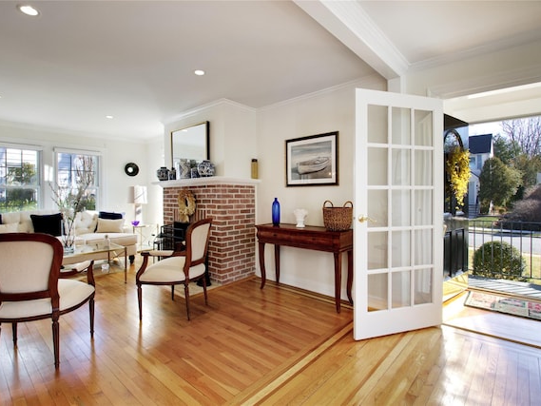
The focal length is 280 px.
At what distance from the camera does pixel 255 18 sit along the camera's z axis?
2022 mm

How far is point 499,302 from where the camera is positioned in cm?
310

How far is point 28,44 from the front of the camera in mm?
2363

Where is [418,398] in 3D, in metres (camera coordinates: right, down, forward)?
(0.87, 1.14, 1.64)

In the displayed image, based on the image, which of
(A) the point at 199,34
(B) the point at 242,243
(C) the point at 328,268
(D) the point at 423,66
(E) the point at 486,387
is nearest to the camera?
(E) the point at 486,387

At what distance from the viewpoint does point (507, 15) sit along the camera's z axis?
6.42 ft

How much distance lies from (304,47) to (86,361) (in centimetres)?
301

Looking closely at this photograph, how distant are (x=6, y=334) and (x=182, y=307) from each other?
4.81 ft

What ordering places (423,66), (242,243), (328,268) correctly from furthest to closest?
(242,243) → (328,268) → (423,66)

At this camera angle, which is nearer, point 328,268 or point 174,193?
point 328,268

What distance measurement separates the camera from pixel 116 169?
612 centimetres

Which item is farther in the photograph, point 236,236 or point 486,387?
point 236,236

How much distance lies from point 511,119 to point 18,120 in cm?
742

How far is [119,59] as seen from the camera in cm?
262

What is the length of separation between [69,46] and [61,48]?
0.33ft

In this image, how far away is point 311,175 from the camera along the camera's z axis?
11.6ft

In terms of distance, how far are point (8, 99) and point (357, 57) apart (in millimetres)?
4454

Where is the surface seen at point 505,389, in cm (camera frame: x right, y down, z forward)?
(144, 115, 172)

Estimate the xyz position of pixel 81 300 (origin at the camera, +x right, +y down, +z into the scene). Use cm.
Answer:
(-148, 77, 220)

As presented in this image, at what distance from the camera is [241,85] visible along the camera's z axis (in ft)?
10.7

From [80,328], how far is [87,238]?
8.33ft

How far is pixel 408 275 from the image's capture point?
8.23 feet
